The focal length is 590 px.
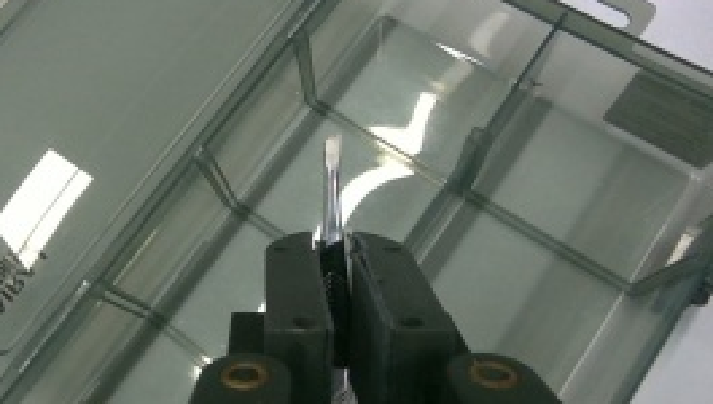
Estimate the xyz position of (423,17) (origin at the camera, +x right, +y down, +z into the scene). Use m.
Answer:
(0.024, -0.068, 0.224)

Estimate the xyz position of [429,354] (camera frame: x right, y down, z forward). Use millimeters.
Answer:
(9, 20, 75)

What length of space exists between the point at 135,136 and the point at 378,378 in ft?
0.550

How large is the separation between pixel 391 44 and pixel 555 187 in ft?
0.259

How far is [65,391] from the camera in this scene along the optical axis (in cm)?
17.7

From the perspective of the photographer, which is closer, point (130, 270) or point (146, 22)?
point (130, 270)

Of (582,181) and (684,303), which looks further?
(582,181)

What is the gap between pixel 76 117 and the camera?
0.217 meters

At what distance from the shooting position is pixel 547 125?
0.213m

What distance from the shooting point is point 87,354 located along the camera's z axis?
0.179 metres

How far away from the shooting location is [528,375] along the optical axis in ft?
0.232

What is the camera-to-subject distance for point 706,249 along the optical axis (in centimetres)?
16.1

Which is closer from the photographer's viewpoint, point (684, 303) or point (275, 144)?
point (684, 303)

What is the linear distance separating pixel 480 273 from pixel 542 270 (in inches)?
0.77

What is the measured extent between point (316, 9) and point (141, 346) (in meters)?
0.124

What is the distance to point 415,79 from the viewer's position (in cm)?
22.1

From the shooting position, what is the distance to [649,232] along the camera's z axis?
20.0cm
